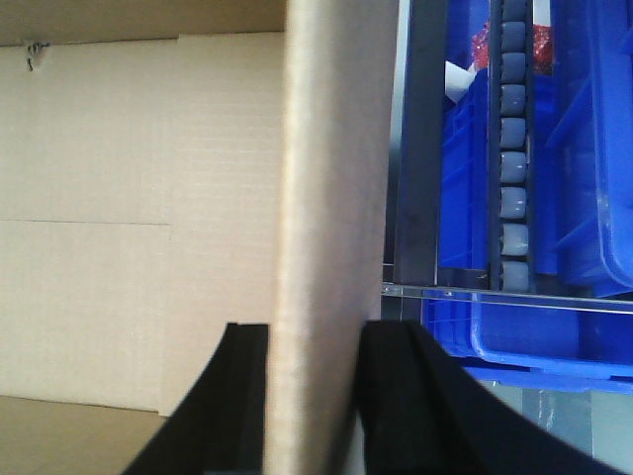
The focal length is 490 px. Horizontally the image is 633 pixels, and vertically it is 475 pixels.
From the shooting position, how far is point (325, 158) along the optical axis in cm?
8.2

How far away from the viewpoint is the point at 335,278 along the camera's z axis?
88mm

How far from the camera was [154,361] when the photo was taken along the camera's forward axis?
1.084 ft

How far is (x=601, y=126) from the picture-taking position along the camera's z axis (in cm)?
30.7

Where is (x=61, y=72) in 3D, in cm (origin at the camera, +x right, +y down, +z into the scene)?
(-18.4, -10.7, 35.8)

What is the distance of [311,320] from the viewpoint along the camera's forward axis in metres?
0.080

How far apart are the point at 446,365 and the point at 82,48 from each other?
361 millimetres

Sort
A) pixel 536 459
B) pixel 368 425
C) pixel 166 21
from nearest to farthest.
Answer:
pixel 536 459, pixel 368 425, pixel 166 21

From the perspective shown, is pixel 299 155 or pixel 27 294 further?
pixel 27 294

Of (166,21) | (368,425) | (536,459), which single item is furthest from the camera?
(166,21)

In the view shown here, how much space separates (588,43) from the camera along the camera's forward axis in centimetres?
33.1

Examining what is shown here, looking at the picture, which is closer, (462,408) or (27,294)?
(462,408)

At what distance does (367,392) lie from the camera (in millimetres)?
95

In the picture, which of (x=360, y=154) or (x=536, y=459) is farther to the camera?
(x=360, y=154)

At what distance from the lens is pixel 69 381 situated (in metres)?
0.344

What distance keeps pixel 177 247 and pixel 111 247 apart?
0.052 meters

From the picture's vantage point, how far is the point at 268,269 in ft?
1.019

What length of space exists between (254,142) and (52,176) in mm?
156

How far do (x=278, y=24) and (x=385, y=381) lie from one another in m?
0.268

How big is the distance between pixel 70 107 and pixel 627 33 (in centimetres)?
37.0

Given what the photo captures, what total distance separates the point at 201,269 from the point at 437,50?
11.43 inches

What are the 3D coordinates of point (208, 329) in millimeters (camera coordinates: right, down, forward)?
(-70, 71, 319)

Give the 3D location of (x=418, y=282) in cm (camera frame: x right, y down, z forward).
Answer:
(8.9, 5.4, 42.3)
